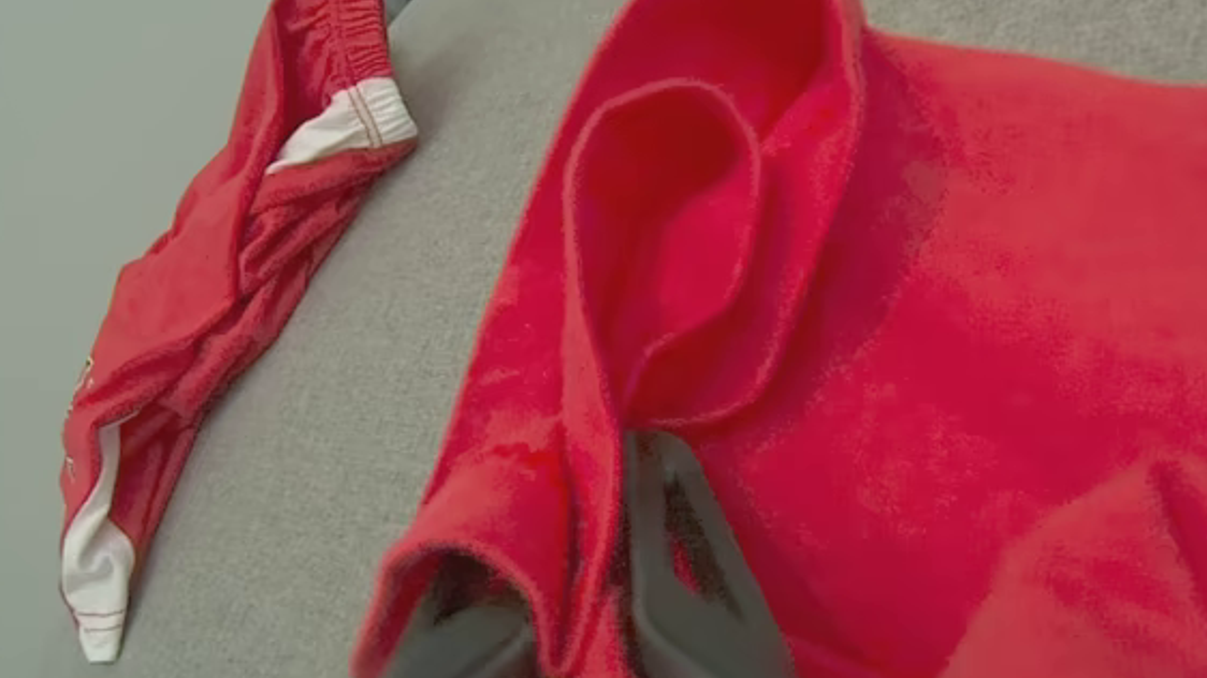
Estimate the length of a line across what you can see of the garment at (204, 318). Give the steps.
True span ≈ 23.8 cm
Opposite edges: (60, 576), (381, 3)
Span in pixels = √((381 - 60)² + (576 - 3)²) = 657 px
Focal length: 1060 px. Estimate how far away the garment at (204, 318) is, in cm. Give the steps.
Depth = focal length × true span / span in pixels = 1060 × 23.8 / 657 = 38.4 cm
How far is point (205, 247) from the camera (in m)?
0.408
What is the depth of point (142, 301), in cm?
42.6
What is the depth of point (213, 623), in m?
0.334
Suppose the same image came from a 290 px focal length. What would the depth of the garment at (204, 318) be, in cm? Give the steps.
Depth = focal length × true span / span in pixels = 290 × 23.8 / 657 = 10.5 cm
